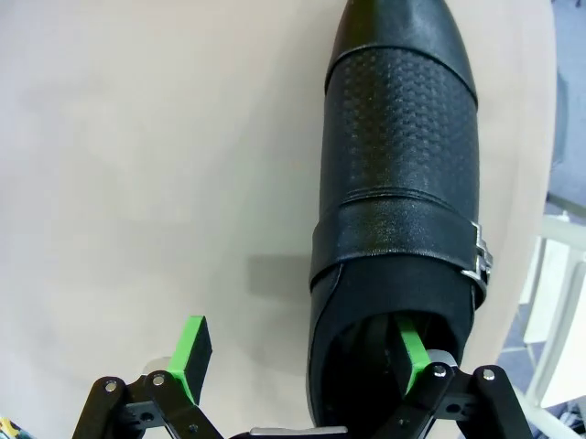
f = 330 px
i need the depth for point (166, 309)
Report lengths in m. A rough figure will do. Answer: 0.22
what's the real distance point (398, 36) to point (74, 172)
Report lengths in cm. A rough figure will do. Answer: 23
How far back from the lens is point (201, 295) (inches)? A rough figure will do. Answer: 9
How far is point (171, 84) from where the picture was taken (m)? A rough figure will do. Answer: 0.19
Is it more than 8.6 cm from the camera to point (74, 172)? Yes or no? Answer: Yes
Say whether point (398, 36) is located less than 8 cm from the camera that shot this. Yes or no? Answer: No
